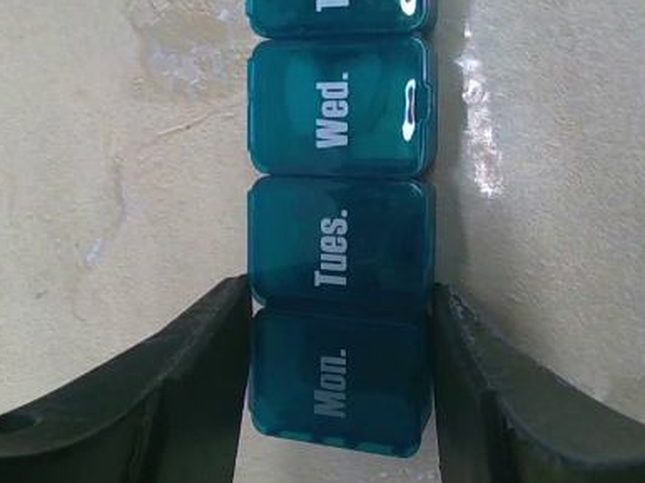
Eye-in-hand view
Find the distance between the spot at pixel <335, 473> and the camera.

About 16.9 cm.

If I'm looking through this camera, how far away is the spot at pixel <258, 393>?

About 14.6 cm.

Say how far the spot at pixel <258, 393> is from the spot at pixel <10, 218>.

About 10.0 cm.

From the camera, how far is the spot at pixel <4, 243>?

About 19.9 cm.

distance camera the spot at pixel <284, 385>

About 14.4 cm.

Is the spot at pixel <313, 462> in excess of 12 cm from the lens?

Yes.

